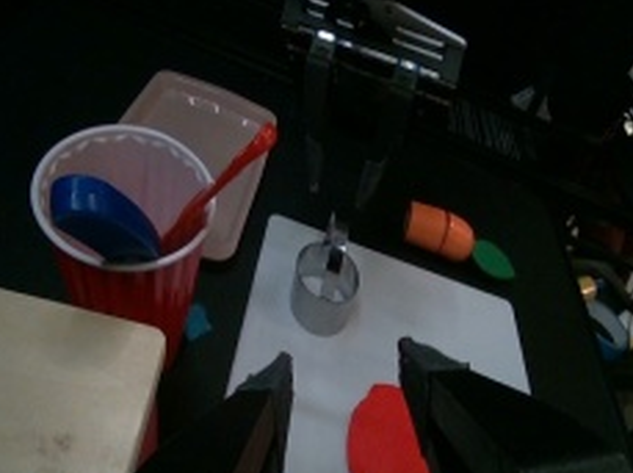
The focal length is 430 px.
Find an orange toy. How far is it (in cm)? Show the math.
Position in the image: (440, 225)
Edge pixels: (407, 219), (473, 245)
Span in pixels = sqrt((473 - 407)^2 + (245 - 219)^2) = 71 px
Physical span ≈ 7.4 cm
Depth = focal length * physical span / span in pixels = 430 * 7.4 / 71 = 44.8 cm
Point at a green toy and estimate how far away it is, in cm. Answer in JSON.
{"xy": [496, 261], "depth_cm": 47.9}
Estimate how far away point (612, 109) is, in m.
0.732
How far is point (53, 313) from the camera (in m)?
0.189
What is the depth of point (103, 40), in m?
0.512
